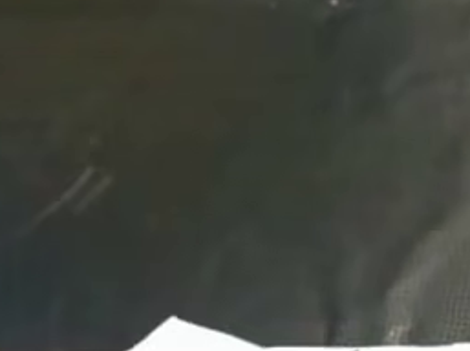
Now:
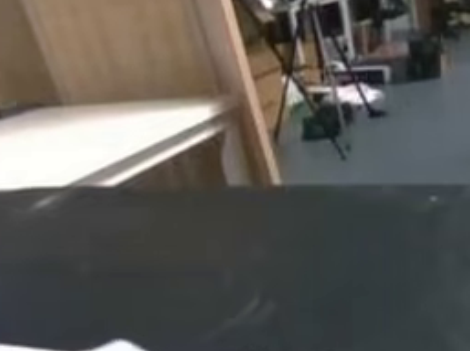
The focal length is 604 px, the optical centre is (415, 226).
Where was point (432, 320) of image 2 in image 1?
[318, 197]
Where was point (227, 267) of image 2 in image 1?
[60, 117]
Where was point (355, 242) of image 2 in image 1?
[228, 72]
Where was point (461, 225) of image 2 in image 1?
[368, 43]
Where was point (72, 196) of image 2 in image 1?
out of view
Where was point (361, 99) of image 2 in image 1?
out of view
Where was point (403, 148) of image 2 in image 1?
out of view
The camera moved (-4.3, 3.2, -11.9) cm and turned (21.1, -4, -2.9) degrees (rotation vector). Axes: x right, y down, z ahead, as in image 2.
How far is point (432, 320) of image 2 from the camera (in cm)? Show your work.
In image 1: (318, 197)
Lens distortion: small
Without the rotation = (318, 197) rotated by (-21.1, 4, 2.9) degrees = (353, 421)
Shift in y = 421 - 320 = 101 px
Pixels from centre = 421 - 226 = 195 px
Depth = (focal length * move down - pixels from centre * move ahead) / shift = (604 * 3.2 - 195 * (-11.9)) / 101 = (1932.8 - (-2320.5)) / 101 = 4253.3 / 101 = 42.1 cm
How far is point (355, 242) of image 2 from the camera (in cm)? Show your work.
In image 1: (228, 72)
Lens distortion: small
Without the rotation = (228, 72) rotated by (-21.1, 4, 2.9) degrees = (280, 291)
Shift in x = 280 - 355 = -75 px
Pixels from centre = 280 - 415 = -135 px
Depth = (focal length * move right - pixels from centre * move ahead) / shift = (604 * (-4.3) - (-135) * (-11.9)) / (-75) = (-2597.2 - 1606.5) / (-75) = -4203.7 / (-75) = 56.0 cm
